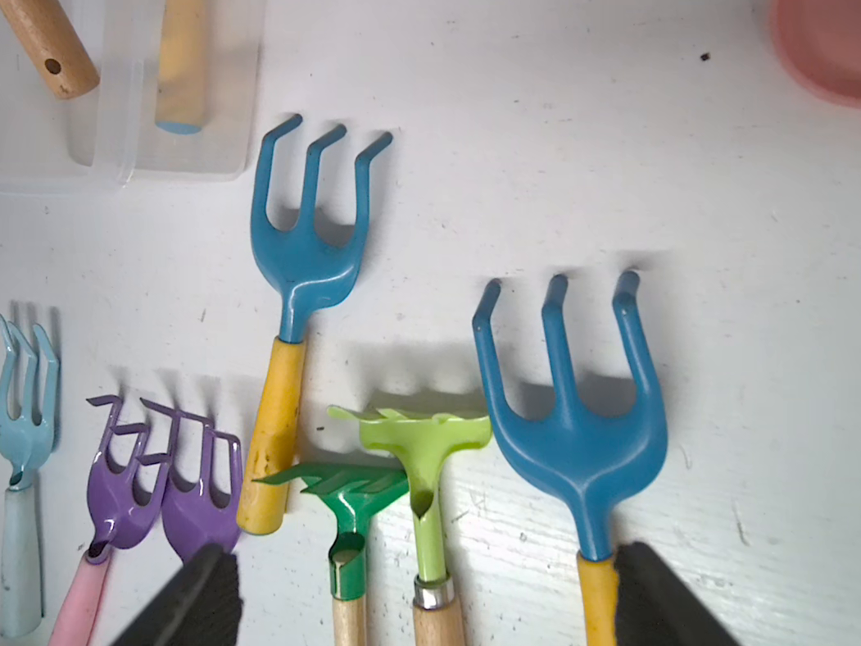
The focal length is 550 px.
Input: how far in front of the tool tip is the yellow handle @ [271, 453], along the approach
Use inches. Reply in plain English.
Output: About 6.2in.
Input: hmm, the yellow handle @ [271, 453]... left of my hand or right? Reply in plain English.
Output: Left!
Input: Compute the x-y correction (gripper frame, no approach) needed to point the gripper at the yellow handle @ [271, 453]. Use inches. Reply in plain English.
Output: Shift 3.1in to the left and 5.1in down.
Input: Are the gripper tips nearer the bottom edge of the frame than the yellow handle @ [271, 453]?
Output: Yes.
